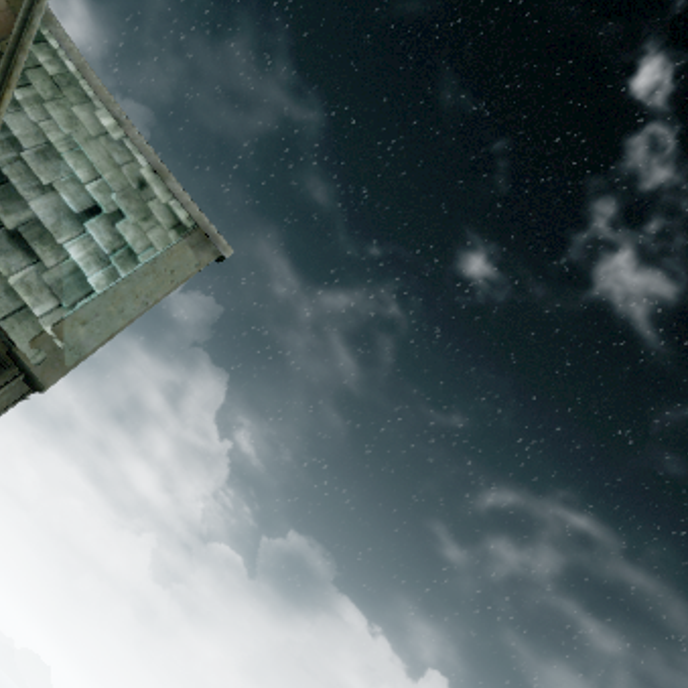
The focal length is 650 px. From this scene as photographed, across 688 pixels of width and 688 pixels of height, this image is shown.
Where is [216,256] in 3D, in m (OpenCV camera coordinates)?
(-2.80, -1.92, 13.50)

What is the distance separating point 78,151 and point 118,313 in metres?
3.32

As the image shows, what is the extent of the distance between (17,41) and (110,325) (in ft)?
15.6

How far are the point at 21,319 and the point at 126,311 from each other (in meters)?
2.02

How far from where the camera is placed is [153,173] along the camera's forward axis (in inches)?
511

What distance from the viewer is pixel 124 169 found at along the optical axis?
488 inches

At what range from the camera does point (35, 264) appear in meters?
10.1

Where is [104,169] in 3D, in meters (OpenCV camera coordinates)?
(-4.67, -3.41, 11.99)

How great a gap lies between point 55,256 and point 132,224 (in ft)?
6.48

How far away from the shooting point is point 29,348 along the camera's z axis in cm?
929

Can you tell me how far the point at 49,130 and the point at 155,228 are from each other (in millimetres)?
2569

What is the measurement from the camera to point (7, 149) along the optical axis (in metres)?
10.4

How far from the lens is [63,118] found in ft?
38.2

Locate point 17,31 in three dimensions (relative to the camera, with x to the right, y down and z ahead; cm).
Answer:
(-525, -501, 970)

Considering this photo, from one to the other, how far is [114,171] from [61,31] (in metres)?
3.15

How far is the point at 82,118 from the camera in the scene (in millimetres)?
11999

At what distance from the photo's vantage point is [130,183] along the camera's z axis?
12.4m

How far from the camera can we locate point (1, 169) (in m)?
10.2
